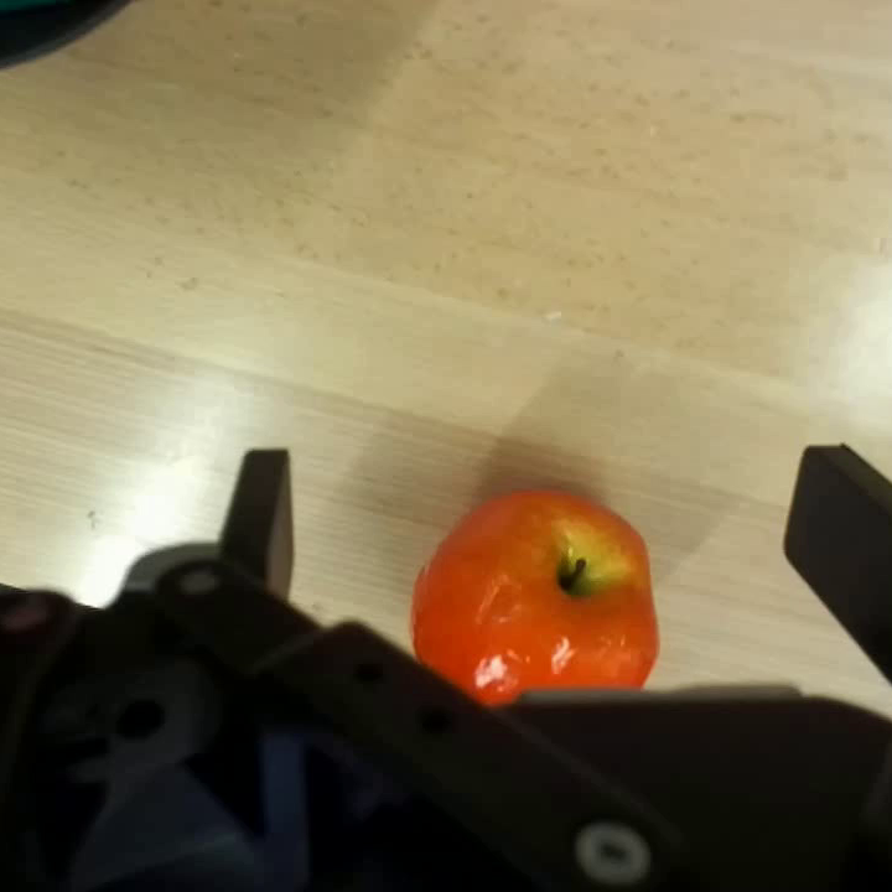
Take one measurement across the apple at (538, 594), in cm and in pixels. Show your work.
Real size ~ 7.3 cm
Endpoints: (412, 609), (650, 581)
Size in the image = sqrt((650 - 412)**2 + (609 - 581)**2) = 240 px
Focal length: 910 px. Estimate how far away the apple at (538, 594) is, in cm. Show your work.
Distance = focal length * real size / size in the image = 910 * 7.3 / 240 = 27.7 cm
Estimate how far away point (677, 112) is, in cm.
25.2
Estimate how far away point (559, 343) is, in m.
0.290
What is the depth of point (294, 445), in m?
0.323
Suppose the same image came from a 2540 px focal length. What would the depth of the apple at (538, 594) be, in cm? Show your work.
Distance = focal length * real size / size in the image = 2540 * 7.3 / 240 = 77.3 cm
